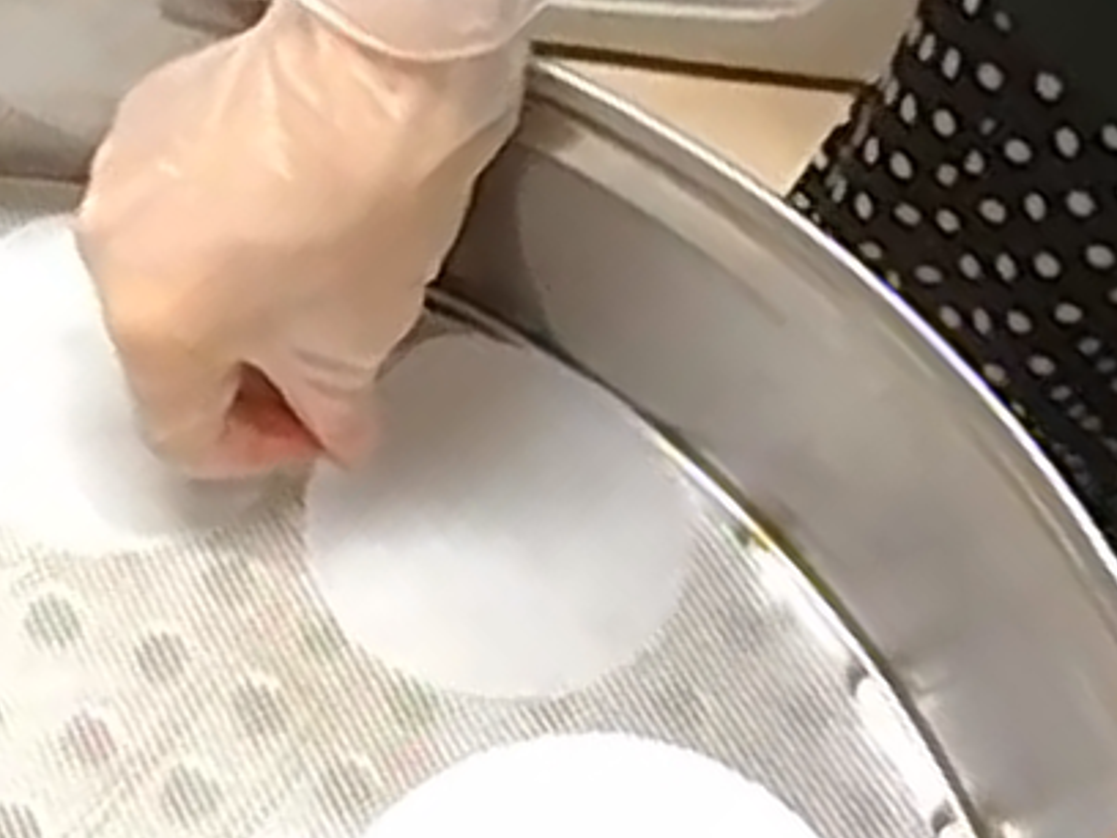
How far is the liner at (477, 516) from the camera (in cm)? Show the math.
Edges: (304, 516), (695, 516)
Actual size ~ 9.7 cm
Apparent size = 695 - 304 = 391 px
Focal length ~ 1910 px
Distance = focal length * actual size / apparent size = 1910 * 9.7 / 391 = 47.4 cm
